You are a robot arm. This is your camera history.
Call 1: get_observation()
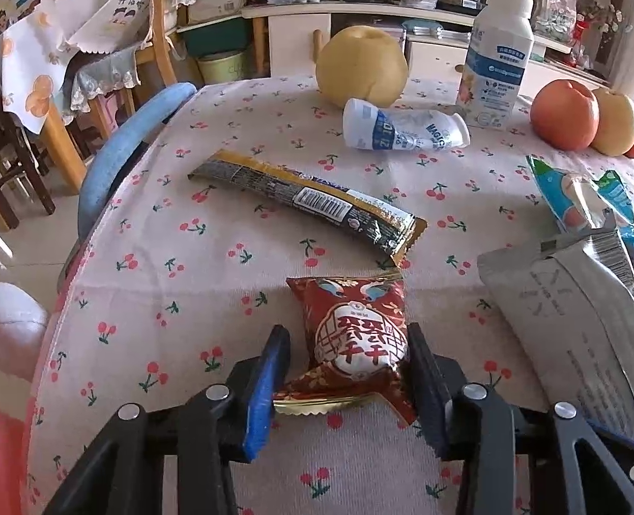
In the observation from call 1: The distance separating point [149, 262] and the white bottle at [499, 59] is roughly 29.5 cm.
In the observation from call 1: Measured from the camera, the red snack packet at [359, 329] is 10.1 cm away.
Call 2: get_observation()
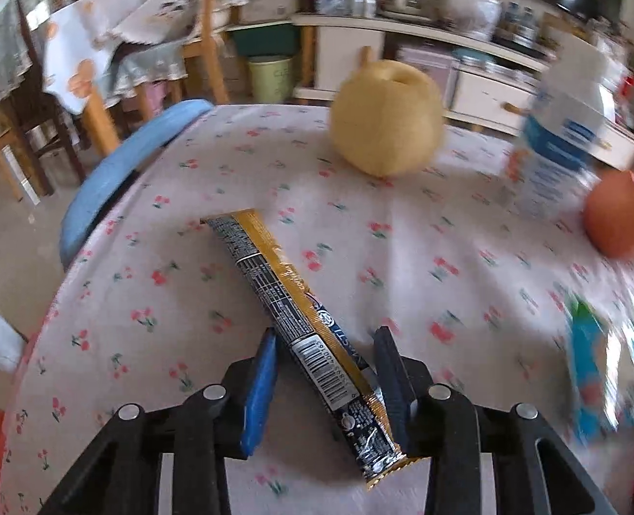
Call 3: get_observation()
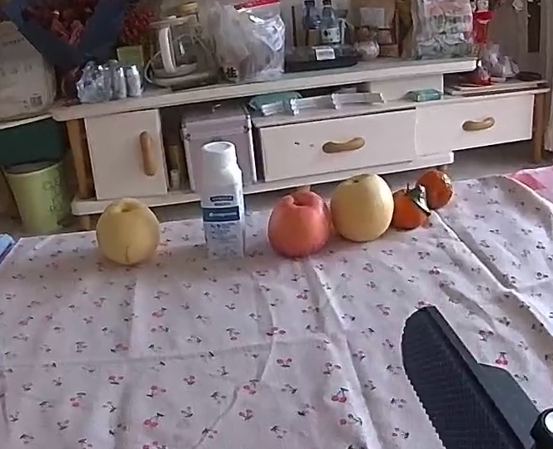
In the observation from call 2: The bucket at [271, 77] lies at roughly 111.8 cm from the camera.
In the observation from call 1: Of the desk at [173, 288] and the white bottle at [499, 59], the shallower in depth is the desk.
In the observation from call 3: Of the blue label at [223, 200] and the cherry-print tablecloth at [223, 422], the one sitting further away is the blue label.
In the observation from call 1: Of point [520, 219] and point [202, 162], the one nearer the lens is point [520, 219].
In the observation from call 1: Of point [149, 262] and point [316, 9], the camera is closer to point [149, 262].
